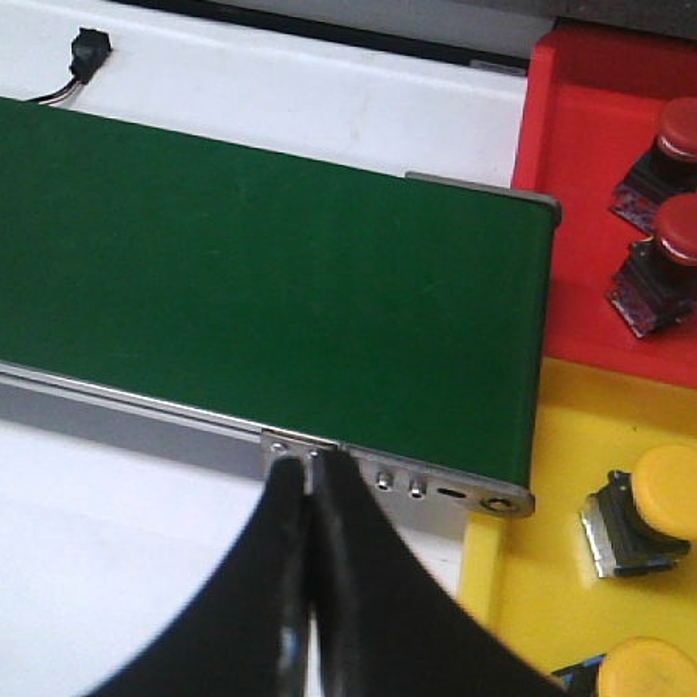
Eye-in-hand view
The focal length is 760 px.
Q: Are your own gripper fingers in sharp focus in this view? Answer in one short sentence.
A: No, the gripper fingers at the bottom look blurry.
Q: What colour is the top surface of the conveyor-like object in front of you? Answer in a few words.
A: Dark green.
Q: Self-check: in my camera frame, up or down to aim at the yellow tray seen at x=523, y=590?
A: down
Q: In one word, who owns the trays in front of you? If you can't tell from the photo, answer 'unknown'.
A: Unknown
